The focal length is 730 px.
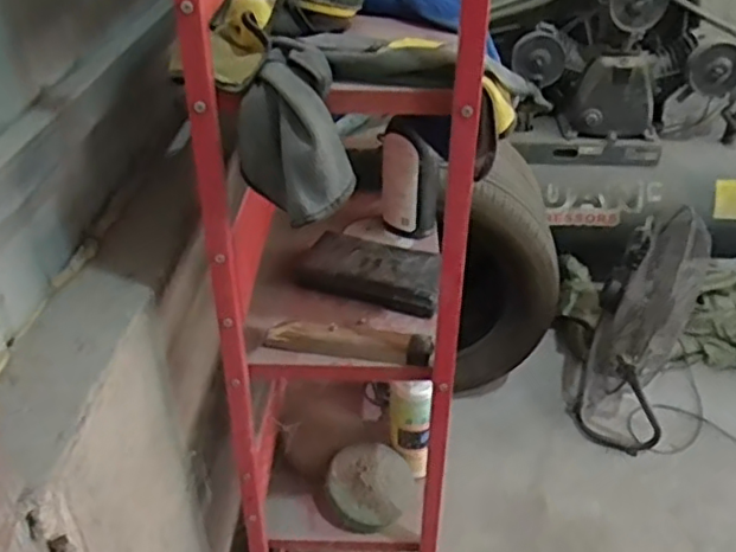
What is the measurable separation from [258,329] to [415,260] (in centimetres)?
26.0

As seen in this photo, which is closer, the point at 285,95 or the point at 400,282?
the point at 285,95

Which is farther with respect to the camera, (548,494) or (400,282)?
(548,494)

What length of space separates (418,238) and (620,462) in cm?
98.2

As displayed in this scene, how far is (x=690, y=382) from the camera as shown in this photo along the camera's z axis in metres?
2.056

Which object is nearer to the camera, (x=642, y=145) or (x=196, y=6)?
(x=196, y=6)

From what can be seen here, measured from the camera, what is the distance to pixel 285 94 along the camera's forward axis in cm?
72.5

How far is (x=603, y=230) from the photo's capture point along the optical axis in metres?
2.152

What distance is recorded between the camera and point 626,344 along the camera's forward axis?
1.854m

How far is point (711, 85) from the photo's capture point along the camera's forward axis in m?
1.946

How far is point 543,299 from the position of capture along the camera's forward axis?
5.885 feet

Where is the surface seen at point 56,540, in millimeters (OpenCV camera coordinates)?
(-305, 259, 709)

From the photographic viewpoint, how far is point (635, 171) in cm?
211.1

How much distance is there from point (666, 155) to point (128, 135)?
154.9cm

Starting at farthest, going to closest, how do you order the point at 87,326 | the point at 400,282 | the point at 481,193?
1. the point at 481,193
2. the point at 400,282
3. the point at 87,326

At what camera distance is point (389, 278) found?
105.1 cm

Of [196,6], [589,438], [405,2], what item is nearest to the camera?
[196,6]

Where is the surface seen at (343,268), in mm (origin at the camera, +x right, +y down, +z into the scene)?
(-37, -11, 1073)

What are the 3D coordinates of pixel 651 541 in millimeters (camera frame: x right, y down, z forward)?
(626, 588, 1604)

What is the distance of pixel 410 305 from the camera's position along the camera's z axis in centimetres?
102.9

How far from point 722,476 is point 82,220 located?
162.4cm

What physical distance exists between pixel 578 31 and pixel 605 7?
13.7 centimetres

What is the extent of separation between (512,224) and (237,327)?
92.4 cm
